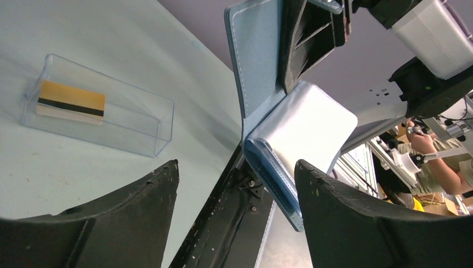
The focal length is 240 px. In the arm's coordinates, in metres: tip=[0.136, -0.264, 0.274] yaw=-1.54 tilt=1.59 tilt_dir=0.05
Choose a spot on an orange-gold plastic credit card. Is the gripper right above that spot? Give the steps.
Orange-gold plastic credit card: at (70, 100)
Spot straight below the gripper: (116, 259)
Gap right in the image ≈ -0.142 m
Gap up in the image ≈ 0.200 m
Image right, in the arm's axes = (cos(yaw), sin(yaw)) = (cos(-1.54), sin(-1.54)) = (0.031, -1.000)
Image up, in the arm's axes = (-sin(yaw), cos(yaw)) = (1.000, 0.031)
Move = gap right × image right + gap up × image up = -0.142 × (0.031, -1.000) + 0.200 × (1.000, 0.031) = (0.196, 0.148) m
New position = tip + move = (0.136, -0.264) + (0.196, 0.148) = (0.332, -0.116) m
Length of the move = √(0.196² + 0.148²) = 0.246 m
Lined up (within 0.02 m)? 0.246 ≥ 0.02, so no
